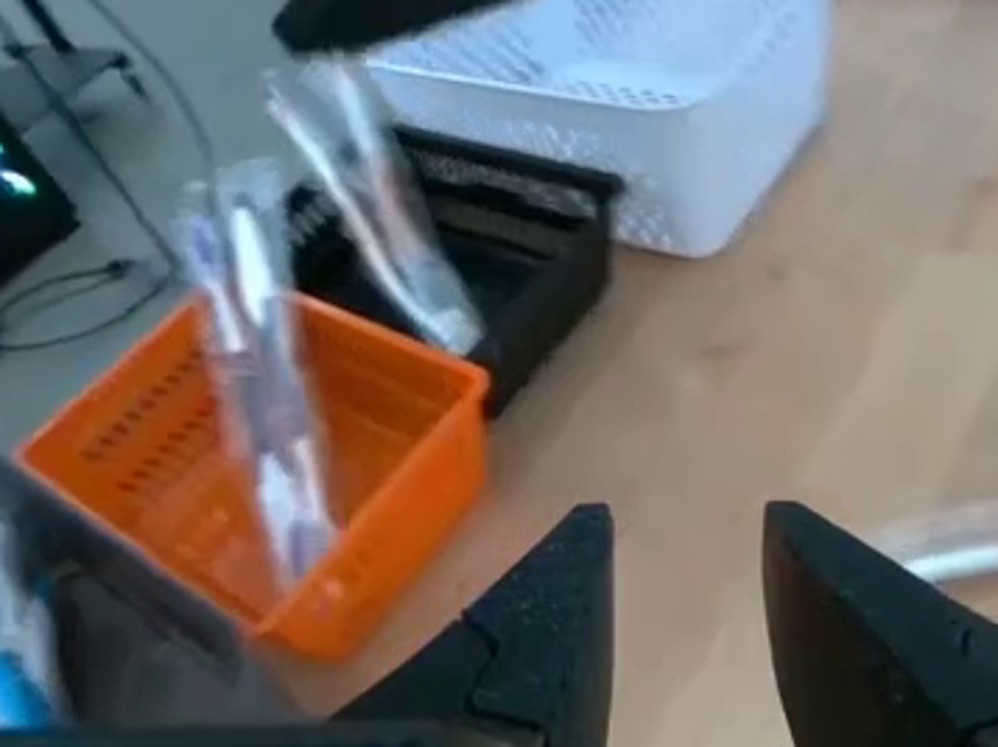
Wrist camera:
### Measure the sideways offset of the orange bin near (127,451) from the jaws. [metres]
0.196 left

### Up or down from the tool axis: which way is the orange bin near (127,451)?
down

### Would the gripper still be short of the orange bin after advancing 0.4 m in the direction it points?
No.

